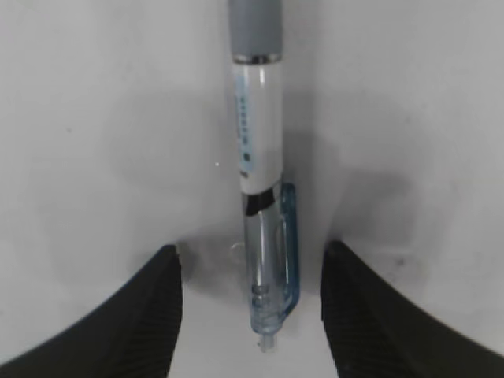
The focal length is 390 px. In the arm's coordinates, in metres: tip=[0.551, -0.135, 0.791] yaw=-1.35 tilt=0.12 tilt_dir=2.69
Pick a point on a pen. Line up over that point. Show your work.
Pen: at (259, 157)
Spot straight below the gripper: (250, 255)
Offset right in the image ≈ 0.002 m
Offset up in the image ≈ 0.037 m
Image right, in the arm's axes = (cos(yaw), sin(yaw)) = (cos(-1.35), sin(-1.35)) = (0.219, -0.976)
Image up, in the arm's axes = (-sin(yaw), cos(yaw)) = (0.976, 0.219)
Move = offset right × image right + offset up × image up = 0.002 × (0.219, -0.976) + 0.037 × (0.976, 0.219) = (0.037, 0.006) m
New position = tip + move = (0.551, -0.135) + (0.037, 0.006) = (0.588, -0.129) m
Length of the move = √(0.037² + 0.006²) = 0.037 m
Lined up before the move (within 0.02 m)? 0.037 ≥ 0.02, so no
